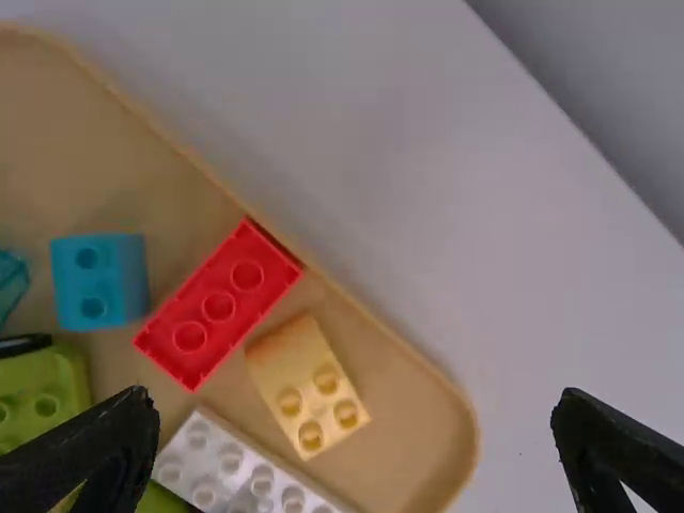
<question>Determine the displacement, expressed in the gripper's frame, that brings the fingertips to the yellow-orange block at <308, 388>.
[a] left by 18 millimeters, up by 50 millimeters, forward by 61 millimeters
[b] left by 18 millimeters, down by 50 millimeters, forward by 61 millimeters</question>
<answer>[b]</answer>
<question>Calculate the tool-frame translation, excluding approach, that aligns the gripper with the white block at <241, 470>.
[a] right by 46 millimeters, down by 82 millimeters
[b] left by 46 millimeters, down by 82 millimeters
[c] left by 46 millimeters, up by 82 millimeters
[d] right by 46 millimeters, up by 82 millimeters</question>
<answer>[b]</answer>
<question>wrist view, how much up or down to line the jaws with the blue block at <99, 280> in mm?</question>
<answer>Up by 3 millimeters</answer>
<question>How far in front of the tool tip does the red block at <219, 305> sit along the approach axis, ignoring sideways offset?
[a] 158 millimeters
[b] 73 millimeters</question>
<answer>[b]</answer>
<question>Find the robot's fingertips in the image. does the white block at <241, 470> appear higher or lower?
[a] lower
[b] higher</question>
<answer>[a]</answer>
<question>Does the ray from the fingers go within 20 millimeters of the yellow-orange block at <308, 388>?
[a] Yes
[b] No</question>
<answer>[b]</answer>
